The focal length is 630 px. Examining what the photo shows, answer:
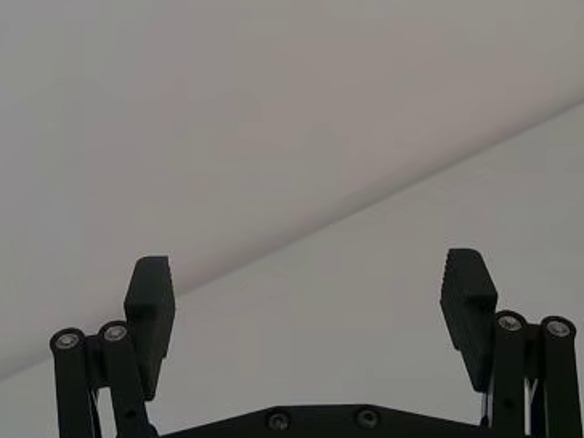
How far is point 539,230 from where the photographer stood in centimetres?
41.0

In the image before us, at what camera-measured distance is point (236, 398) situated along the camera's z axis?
0.355m

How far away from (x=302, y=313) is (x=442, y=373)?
0.105 metres

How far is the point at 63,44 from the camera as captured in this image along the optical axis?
37.3cm

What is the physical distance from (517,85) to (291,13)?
26.1cm

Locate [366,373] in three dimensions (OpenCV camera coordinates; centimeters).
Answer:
(4.1, 8.4, 34.8)

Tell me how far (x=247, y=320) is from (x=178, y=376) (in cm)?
5.9

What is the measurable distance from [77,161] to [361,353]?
216 mm

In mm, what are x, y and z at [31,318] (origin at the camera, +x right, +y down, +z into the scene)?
(-178, 68, 431)

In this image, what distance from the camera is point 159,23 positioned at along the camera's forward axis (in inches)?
15.69

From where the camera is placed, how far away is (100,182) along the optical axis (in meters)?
0.419

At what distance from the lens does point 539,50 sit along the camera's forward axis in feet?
1.936

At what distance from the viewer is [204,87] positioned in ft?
1.418

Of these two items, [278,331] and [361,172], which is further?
[361,172]

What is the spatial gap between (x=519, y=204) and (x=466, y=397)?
0.572ft

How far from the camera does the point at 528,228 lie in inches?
16.33

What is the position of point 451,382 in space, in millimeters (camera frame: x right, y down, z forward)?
(82, 84, 329)

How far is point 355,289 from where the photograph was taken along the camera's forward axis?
0.416 metres

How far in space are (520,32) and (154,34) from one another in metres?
0.346

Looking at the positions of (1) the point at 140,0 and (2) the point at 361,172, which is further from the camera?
(2) the point at 361,172
